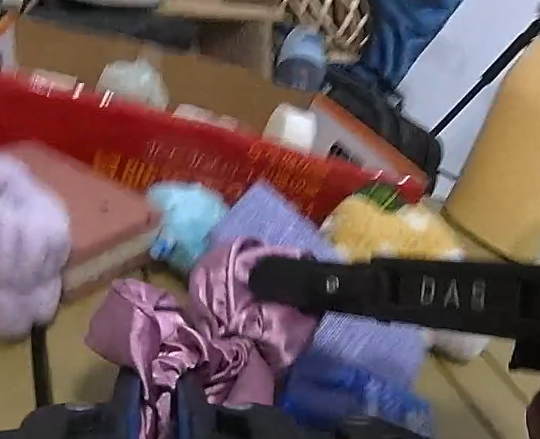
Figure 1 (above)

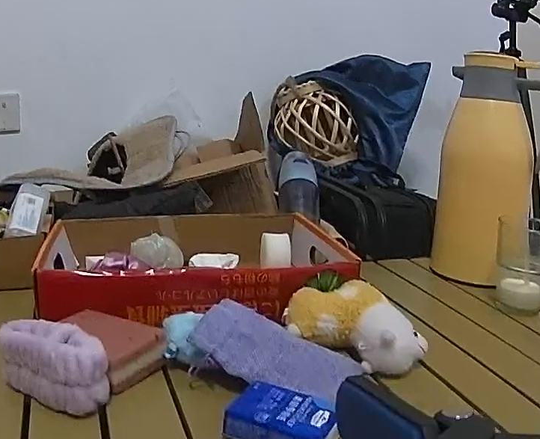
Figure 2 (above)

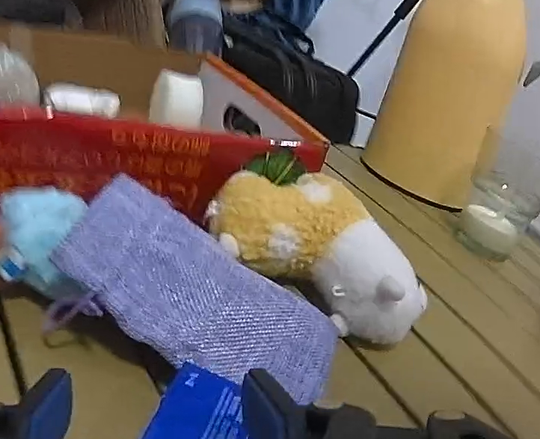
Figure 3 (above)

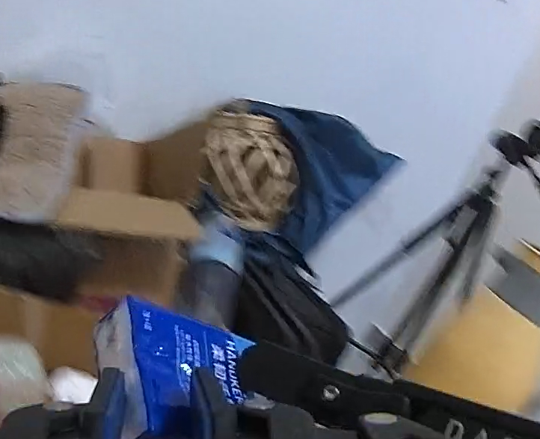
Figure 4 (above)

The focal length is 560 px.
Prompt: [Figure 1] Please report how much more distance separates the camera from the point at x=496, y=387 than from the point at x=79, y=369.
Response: about 124 millimetres

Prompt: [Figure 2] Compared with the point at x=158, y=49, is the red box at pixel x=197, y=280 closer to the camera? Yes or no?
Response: yes

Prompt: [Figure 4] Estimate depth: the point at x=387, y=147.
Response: about 1294 millimetres

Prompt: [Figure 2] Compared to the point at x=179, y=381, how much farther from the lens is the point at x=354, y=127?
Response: about 770 millimetres

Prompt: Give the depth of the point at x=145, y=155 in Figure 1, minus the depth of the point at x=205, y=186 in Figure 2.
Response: -597 millimetres

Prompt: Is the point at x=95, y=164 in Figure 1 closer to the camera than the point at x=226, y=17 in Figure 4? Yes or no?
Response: yes

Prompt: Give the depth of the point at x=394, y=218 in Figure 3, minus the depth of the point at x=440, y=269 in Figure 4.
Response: -641 millimetres

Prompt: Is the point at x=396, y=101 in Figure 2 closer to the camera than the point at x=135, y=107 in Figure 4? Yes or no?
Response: no

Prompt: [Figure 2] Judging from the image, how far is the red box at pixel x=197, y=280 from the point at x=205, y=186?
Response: about 416 millimetres

